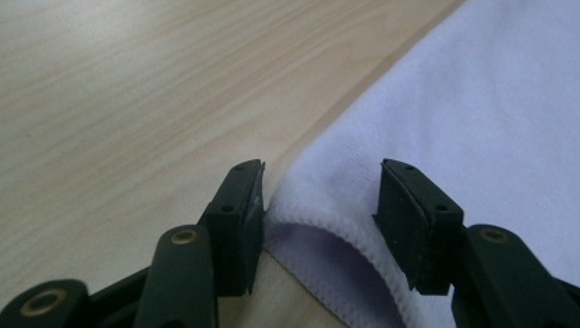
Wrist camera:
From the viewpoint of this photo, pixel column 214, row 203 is 7.6 cm away.
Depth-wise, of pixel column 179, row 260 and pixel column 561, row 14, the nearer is pixel column 179, row 260.
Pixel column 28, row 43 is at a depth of 13.0 cm.
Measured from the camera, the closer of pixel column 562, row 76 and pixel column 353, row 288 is pixel column 353, row 288.
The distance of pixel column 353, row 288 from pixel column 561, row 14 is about 26.9 cm.
